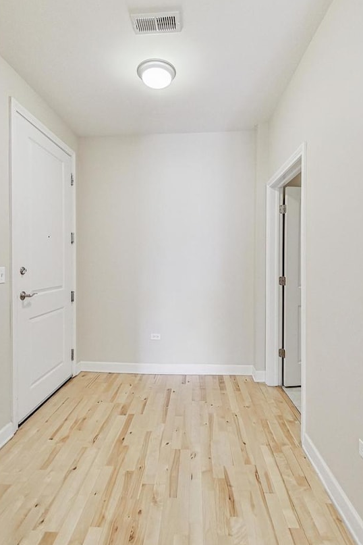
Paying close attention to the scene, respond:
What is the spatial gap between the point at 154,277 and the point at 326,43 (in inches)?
99.0

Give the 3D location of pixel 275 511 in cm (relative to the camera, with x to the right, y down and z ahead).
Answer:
(45, 114, 167)

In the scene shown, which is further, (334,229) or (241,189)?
(241,189)

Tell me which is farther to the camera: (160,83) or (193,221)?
(193,221)

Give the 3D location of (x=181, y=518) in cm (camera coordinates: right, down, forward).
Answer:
(0, 114, 163)

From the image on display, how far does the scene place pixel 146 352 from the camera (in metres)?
3.71

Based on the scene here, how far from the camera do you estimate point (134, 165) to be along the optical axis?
3.63m

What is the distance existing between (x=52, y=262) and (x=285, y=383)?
248 cm

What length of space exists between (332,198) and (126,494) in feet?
6.09

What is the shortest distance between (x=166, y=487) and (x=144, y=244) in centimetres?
233

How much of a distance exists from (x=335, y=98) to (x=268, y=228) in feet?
5.50

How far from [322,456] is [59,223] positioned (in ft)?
9.07

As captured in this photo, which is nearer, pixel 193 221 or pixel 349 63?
pixel 349 63

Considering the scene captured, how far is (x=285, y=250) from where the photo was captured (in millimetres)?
3267

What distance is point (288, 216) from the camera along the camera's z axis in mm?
3221

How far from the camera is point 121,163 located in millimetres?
3636

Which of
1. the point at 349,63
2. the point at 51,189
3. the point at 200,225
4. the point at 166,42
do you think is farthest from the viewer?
the point at 200,225

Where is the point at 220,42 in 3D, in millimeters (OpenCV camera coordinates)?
(239, -1415, 2037)

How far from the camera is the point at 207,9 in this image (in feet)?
5.76

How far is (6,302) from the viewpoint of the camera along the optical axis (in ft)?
7.67

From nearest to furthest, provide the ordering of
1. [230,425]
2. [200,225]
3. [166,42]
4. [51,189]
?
[166,42] < [230,425] < [51,189] < [200,225]

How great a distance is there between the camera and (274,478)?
192cm

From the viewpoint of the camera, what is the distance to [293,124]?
7.87ft
